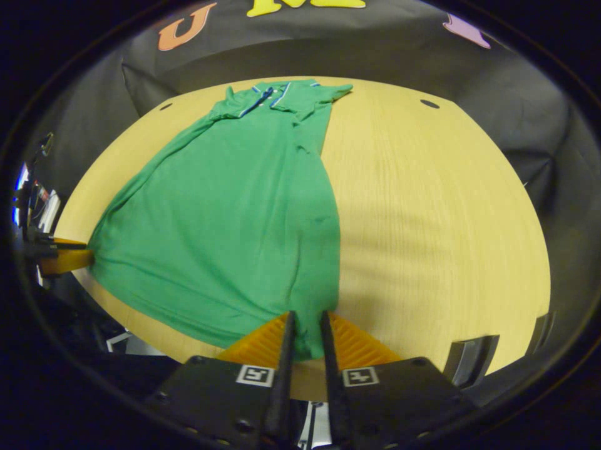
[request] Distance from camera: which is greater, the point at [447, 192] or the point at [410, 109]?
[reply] the point at [410, 109]
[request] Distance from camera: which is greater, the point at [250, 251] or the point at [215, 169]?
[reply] the point at [215, 169]
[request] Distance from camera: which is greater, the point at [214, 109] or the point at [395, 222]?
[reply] the point at [214, 109]
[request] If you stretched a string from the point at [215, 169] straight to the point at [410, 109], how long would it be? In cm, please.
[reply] 40.4 centimeters
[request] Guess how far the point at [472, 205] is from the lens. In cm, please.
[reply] 17.8 centimeters
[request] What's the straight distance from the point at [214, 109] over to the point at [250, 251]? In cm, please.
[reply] 36.5 centimeters
